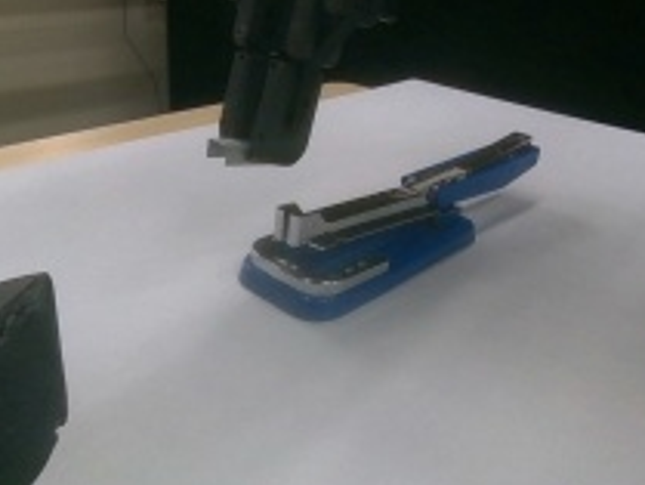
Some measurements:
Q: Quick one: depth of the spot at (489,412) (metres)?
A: 0.244 metres, roughly.
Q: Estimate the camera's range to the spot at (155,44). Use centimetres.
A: The spot at (155,44) sits about 180.6 centimetres away.
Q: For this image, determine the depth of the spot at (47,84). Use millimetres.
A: I'd estimate 1612 millimetres.
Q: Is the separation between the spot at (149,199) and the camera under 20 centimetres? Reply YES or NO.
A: NO
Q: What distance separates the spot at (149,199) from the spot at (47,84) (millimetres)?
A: Looks like 1399 millimetres.
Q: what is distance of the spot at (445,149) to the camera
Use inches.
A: 20.1 inches.
